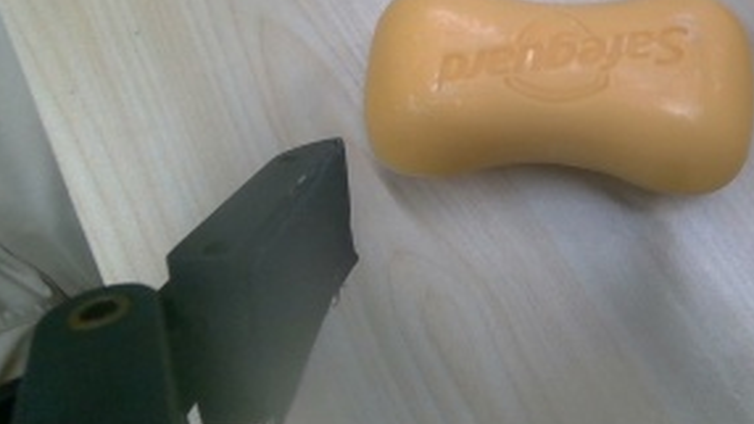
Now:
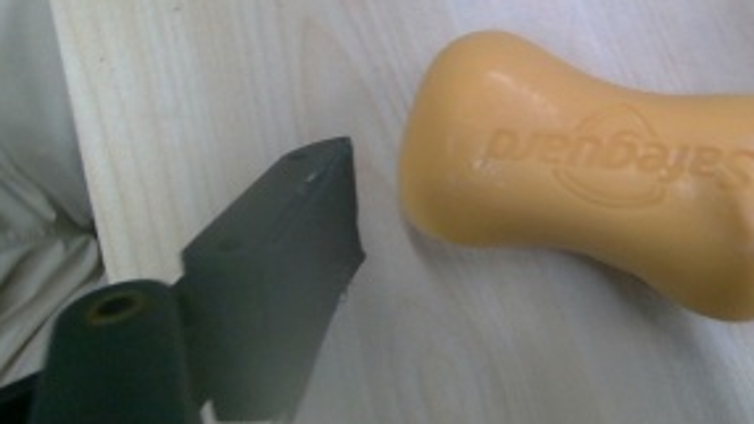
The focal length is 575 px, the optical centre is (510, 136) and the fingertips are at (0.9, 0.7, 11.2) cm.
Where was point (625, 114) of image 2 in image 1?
[559, 19]
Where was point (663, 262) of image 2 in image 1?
[620, 144]
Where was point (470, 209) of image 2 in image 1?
[435, 133]
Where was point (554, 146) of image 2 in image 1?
[501, 58]
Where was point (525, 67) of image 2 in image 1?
[462, 1]
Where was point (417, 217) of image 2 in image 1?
[389, 159]
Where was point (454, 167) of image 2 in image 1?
[413, 95]
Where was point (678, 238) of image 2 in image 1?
[630, 116]
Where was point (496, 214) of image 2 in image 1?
[461, 133]
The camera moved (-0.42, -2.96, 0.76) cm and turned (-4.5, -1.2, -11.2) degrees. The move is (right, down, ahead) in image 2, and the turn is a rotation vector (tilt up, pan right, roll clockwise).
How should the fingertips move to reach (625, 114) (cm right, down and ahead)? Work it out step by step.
Match in image 1: (559, 19)
Lens distortion: small
Without the rotation = (559, 19) rotated by (4.5, 1.2, 11.2) degrees = (599, -16)
Shift in y = -16 − 114 = -130 px
Pixels from centre = -16 − 136 = -152 px
Depth = (focal length × move down − pixels from centre × move ahead) ÷ shift = (575 × (-2.96) − (-152) × 0.76) ÷ (-130) = (-1702 − (-115.52)) ÷ (-130) = -1586.48 ÷ (-130) = 12.2 cm
Right of the camera = (x − centre x) × depth ÷ focal length = (625 − 510) × 12.2 ÷ 575 = 2.4 cm
Down from the camera = (y − centre y) × depth ÷ focal length = (114 − 136) × 12.2 ÷ 575 = -0.5 cm
From the fingertips = (right, down, depth) − fingertips = (2.4, -0.5, 12.2) − (0.9, 0.7, 11.2) = (1.5, -1.2, 1.0) cm
Between the fingers? maybe
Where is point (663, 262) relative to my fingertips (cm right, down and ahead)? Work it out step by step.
Match in image 1: (620, 144)
Lens distortion: small
Without the rotation = (620, 144) rotated by (4.5, 1.2, 11.2) degrees = (633, 122)
Shift in y = 122 − 262 = -140 px
Pixels from centre = 122 − 136 = -14 px
Depth = (focal length × move down − pixels from centre × move ahead) ÷ shift = (575 × (-2.96) − (-14) × 0.76) ÷ (-140) = (-1702 − (-10.64)) ÷ (-140) = -1691.36 ÷ (-140) = 12.1 cm
Right of the camera = (x − centre x) × depth ÷ focal length = (663 − 510) × 12.1 ÷ 575 = 3.2 cm
Down from the camera = (y − centre y) × depth ÷ focal length = (262 − 136) × 12.1 ÷ 575 = 2.7 cm
From the fingertips = (right, down, depth) − fingertips = (3.2, 2.7, 12.1) − (0.9, 0.7, 11.2) = (2.3, 2.0, 0.9) cm
Between the fingers? no
